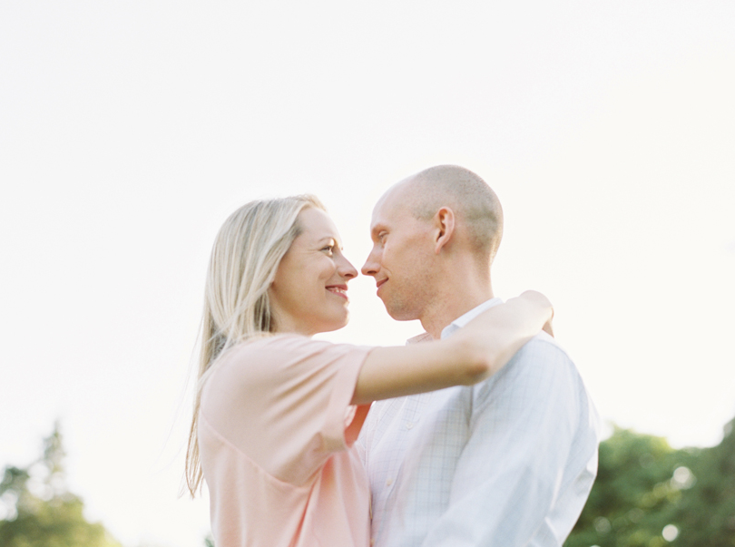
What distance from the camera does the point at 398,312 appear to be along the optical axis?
14.4 ft

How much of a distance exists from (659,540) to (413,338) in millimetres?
34650

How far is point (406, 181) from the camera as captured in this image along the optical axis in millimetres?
4481

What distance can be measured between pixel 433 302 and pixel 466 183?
672 mm

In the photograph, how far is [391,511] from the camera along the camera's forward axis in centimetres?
336

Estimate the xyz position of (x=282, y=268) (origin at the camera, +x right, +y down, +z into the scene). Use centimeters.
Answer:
(-42, -3, 402)

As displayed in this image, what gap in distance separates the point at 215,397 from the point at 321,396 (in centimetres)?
50

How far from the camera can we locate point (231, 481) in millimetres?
3312

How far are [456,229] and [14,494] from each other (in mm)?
52352

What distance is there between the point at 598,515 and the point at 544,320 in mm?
36072

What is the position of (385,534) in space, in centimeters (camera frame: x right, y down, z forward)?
(7, 105, 330)

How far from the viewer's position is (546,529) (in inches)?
127

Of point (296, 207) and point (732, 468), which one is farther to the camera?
point (732, 468)

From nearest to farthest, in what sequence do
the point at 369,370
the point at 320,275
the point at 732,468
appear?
1. the point at 369,370
2. the point at 320,275
3. the point at 732,468

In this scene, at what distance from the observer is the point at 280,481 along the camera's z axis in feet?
10.4

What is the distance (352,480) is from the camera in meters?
3.39

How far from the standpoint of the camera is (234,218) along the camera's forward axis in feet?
13.6

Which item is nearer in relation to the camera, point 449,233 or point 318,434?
point 318,434

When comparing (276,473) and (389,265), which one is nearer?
(276,473)

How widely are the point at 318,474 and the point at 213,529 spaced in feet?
2.22

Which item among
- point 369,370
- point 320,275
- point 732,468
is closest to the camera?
point 369,370

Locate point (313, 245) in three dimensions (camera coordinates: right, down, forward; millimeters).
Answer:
(-271, -141, 4096)

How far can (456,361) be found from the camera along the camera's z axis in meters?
2.93
